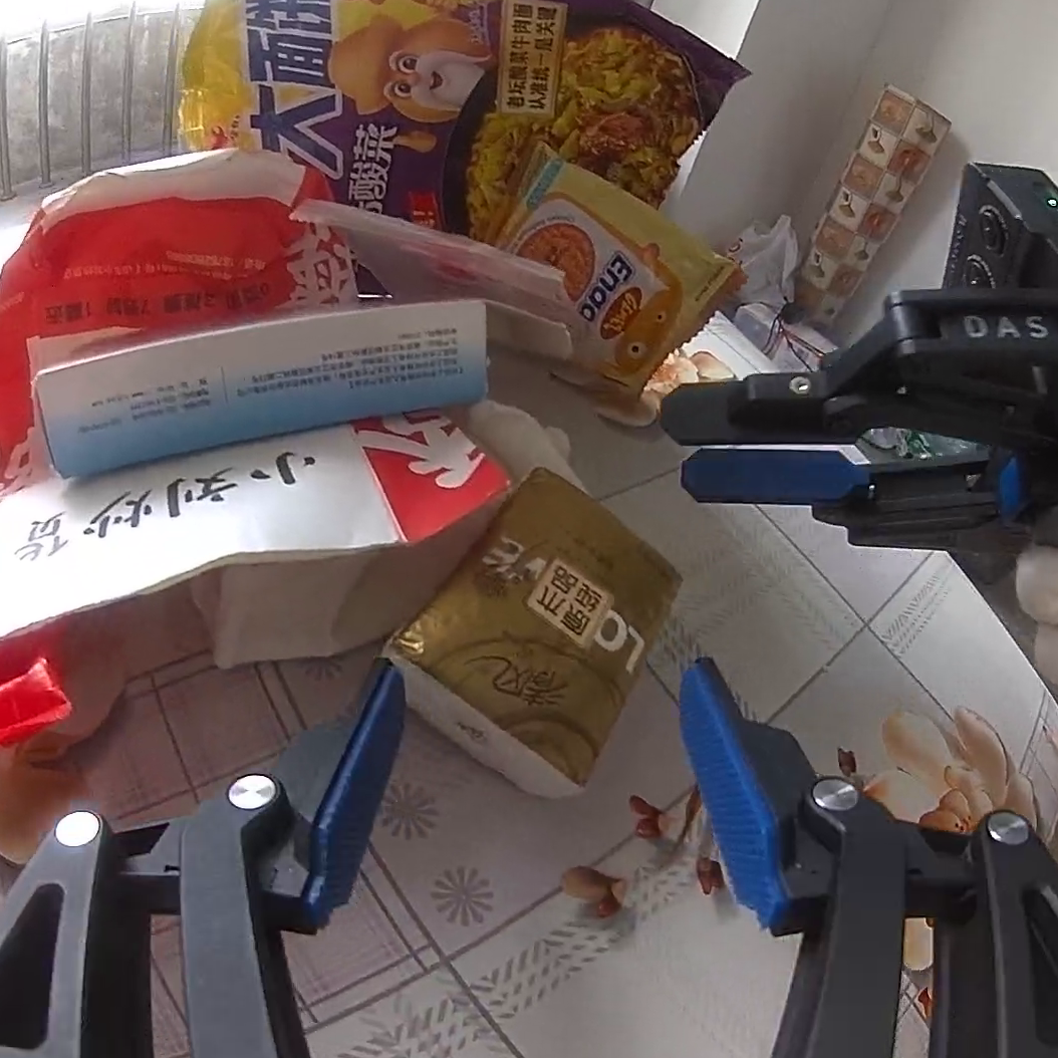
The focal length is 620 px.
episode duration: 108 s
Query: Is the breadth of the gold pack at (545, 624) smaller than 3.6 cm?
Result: no
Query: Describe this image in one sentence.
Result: A black gripper with blue finger pads is over a patterned tabletop crowded with snack packets, paper bags and a box, with a second gripper at the right.
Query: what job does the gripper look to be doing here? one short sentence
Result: It looks like it's about to pick up a package from the cluttered table.
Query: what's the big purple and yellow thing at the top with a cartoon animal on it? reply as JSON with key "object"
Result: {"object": "instant noodle packet"}
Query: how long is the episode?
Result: 108 s
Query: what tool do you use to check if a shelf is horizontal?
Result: a spirit level
